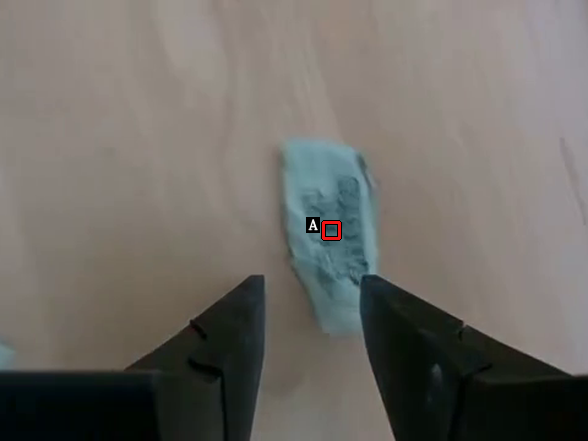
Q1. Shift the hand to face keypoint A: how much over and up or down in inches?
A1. Right 0.3 inches, then up 0.5 inches

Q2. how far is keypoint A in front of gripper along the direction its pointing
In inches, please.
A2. 0.6 inches

